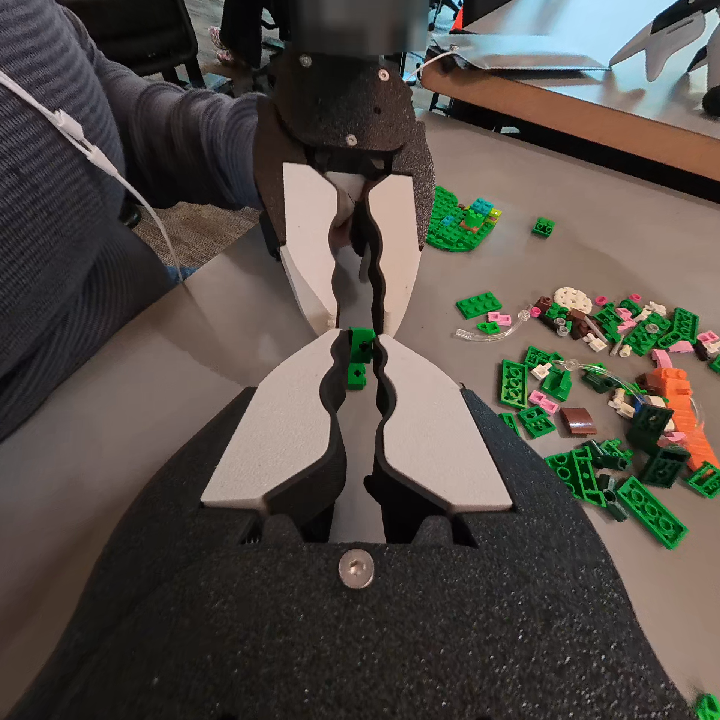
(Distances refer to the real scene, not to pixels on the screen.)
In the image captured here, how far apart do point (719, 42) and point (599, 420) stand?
480 millimetres

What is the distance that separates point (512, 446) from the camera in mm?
76

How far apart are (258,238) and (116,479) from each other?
19.8cm

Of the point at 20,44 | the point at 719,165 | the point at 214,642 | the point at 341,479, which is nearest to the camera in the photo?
the point at 214,642

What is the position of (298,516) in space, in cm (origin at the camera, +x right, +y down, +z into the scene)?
(-1.4, 3.6, 6.9)

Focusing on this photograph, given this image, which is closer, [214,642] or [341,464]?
[214,642]

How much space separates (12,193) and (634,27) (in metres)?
0.905

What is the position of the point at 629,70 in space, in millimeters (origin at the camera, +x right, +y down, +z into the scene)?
(361, -388, 405)

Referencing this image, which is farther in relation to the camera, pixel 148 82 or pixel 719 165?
pixel 719 165

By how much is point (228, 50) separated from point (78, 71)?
2.779 meters

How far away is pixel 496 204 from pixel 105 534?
15.36 inches

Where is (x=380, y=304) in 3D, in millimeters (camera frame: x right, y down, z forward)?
(11, -28, 155)

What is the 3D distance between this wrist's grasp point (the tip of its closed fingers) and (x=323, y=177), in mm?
84

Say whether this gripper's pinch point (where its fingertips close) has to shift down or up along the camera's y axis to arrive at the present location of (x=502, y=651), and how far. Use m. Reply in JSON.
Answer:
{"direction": "down", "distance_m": 0.050}

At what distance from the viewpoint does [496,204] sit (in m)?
0.308

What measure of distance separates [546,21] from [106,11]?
156.0cm

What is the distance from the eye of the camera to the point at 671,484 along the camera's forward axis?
16.9 cm

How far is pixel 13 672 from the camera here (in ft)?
0.387

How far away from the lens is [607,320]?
0.760 ft

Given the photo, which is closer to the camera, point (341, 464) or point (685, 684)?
point (341, 464)

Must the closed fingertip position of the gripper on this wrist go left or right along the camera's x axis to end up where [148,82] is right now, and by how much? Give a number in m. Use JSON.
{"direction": "left", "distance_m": 0.164}

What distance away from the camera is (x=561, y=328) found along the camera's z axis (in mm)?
224

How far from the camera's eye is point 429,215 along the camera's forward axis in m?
0.164

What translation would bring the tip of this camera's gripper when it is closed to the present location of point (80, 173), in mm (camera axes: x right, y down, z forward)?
(-135, -80, 2)

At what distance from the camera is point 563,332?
22.1cm

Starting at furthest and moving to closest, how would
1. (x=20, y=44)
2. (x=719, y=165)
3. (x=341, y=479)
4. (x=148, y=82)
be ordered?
(x=719, y=165) > (x=148, y=82) > (x=20, y=44) > (x=341, y=479)

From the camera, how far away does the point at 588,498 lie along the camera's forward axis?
162 mm
